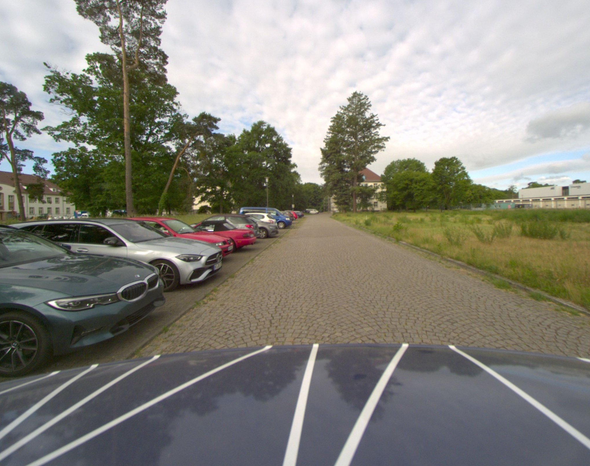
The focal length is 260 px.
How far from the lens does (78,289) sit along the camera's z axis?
337cm

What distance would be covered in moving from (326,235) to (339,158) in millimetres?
47679

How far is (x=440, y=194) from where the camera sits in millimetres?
50232

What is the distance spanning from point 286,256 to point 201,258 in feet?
14.2

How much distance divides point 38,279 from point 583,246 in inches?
527

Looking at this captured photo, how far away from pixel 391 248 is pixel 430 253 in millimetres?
1801

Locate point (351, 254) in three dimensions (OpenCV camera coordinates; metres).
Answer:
(2.09, 0.74, 9.37)

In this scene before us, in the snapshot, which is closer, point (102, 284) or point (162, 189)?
point (102, 284)

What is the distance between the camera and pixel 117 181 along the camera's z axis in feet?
148

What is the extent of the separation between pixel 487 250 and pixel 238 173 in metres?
58.4

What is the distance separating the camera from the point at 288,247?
40.0 feet

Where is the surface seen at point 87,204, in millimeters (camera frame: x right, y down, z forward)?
(-47271, -6913, 65327)

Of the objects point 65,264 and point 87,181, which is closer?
point 65,264

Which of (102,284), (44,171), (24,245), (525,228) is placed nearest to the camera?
(102,284)

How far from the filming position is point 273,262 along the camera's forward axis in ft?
29.9

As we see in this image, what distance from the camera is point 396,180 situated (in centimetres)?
6571

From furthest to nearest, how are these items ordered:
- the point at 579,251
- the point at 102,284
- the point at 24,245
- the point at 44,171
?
the point at 44,171 > the point at 579,251 > the point at 24,245 > the point at 102,284

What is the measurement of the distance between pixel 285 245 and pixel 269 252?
1756 millimetres

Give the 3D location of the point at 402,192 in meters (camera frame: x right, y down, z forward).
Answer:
(28.13, -10.31, 65.49)

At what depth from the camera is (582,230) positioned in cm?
1217

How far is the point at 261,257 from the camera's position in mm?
10274

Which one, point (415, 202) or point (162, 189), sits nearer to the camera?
point (162, 189)

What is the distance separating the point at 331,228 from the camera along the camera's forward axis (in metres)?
21.3
